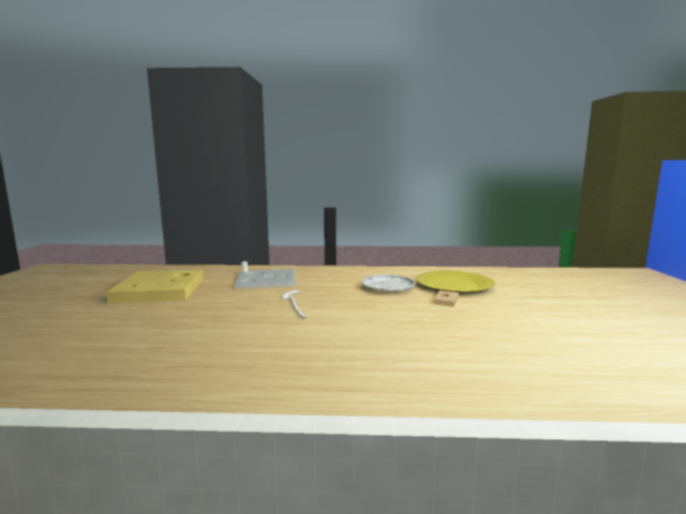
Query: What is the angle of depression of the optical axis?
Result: Approximately 12 degrees.
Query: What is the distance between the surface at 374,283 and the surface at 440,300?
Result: Approximately 213 mm.
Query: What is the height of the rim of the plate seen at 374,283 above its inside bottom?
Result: Approximately 13 mm.
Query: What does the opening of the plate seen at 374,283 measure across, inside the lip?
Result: Approximately 131 mm.
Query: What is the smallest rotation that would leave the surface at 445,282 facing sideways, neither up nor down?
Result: Approximately 87 degrees.
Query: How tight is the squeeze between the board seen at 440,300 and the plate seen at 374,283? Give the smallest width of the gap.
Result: Approximately 67 mm.
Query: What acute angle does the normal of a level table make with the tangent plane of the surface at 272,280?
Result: Approximately 89 degrees.
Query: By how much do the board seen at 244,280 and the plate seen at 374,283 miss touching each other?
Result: Approximately 171 mm.
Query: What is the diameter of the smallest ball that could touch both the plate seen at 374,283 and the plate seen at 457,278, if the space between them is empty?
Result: Approximately 9 mm.
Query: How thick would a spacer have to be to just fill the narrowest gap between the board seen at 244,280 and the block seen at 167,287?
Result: Approximately 95 mm.
